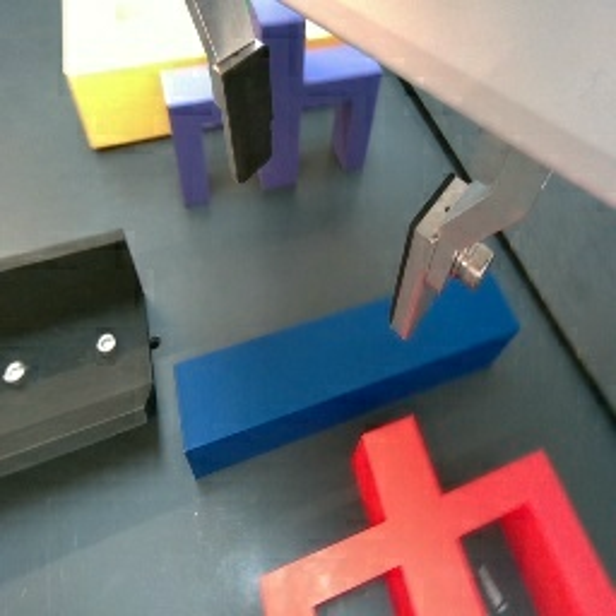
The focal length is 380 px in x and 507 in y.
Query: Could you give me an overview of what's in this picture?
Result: A two-fingered metal gripper hangs over a dark grey surface holding several colourful pieces. A blue rectangular bar lies in the middle, with a red branching shape in front of it and a purple pronged piece and a yellow block behind. On the left is a black tray-like part with two shiny screws in it.
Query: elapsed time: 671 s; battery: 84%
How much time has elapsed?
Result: The elapsed time is 671 seconds.
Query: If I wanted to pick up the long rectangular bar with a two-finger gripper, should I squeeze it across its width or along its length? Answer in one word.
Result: Width
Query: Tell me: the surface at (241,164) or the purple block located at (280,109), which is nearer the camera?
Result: the surface at (241,164)
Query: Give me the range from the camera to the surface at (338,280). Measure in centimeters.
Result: roughly 27.5 centimetres
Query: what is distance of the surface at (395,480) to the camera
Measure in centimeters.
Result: roughly 18.7 centimetres
